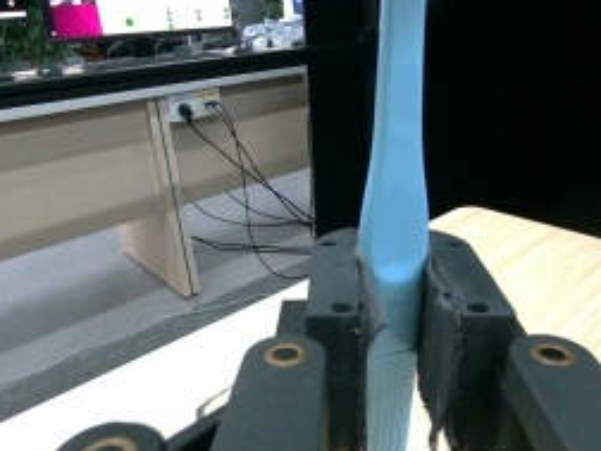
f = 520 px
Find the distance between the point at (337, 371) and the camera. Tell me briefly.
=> Somewhere near 8 centimeters.
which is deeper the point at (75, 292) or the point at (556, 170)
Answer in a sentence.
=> The more distant is the point at (75, 292).
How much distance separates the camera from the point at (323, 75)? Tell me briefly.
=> About 137 centimeters from the camera.
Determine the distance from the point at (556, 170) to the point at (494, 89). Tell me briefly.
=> roughly 23 centimeters
